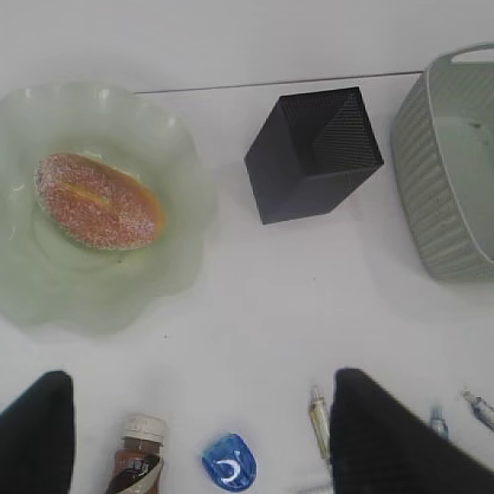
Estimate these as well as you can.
**So how long's the bread at (99, 206), in centimetres? Tell me briefly.**
Roughly 11.1 cm.

**Judging by the image, how wide do you think the bread at (99, 206) is, in centimetres? Answer in a sentence.**
I'd put it at 6.5 cm.

